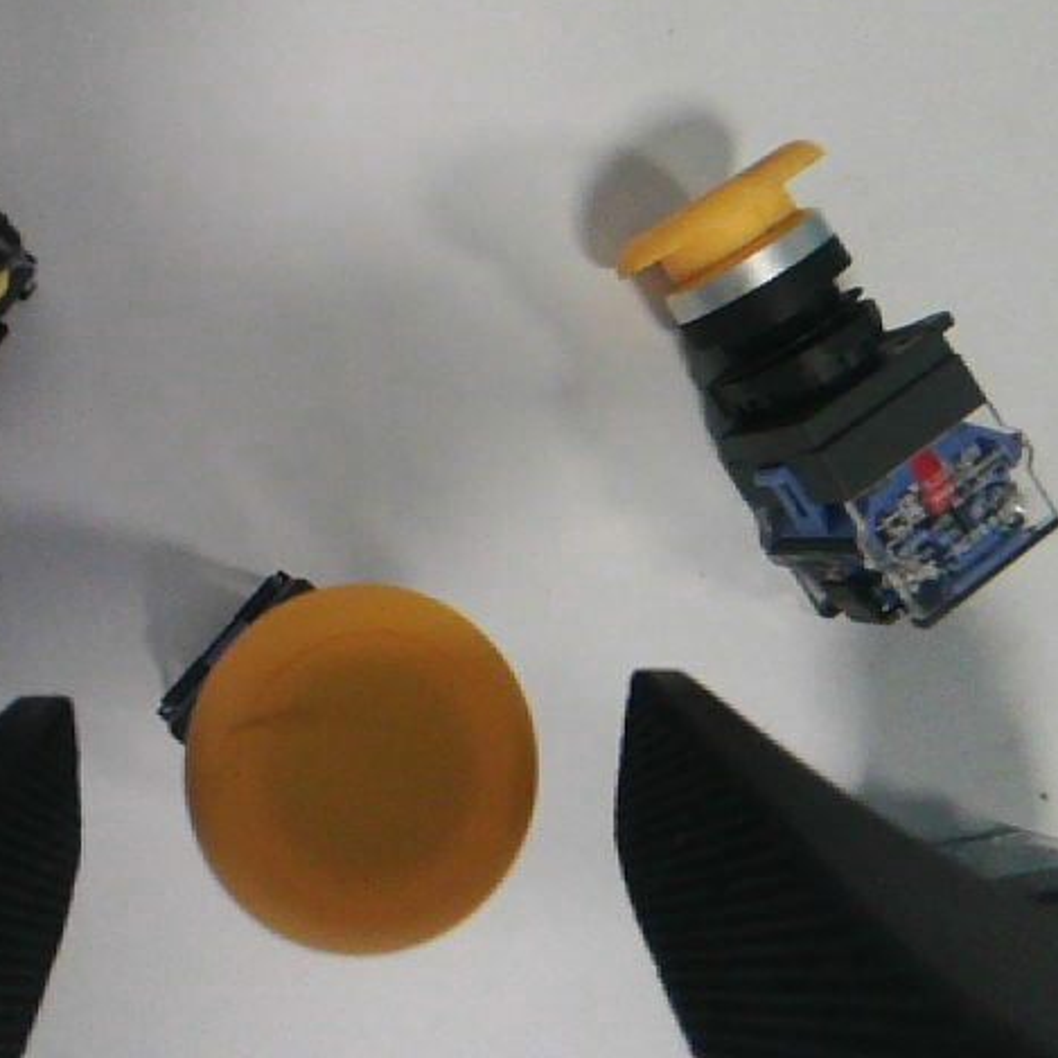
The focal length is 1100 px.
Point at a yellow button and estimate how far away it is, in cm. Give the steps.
Position in the image: (359, 743)
Endpoints: (362, 585), (362, 950)
Size in pixels = 950 - 585 = 365 px
Physical size ≈ 3.9 cm
Distance = focal length * physical size / size in pixels = 1100 * 3.9 / 365 = 11.8 cm
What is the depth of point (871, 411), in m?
0.186
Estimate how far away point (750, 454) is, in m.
0.198
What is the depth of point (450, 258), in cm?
21.0
